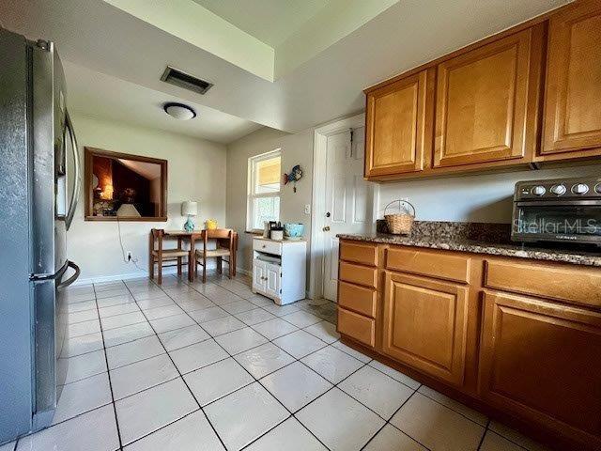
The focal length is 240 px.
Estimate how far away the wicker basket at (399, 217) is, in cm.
198.6
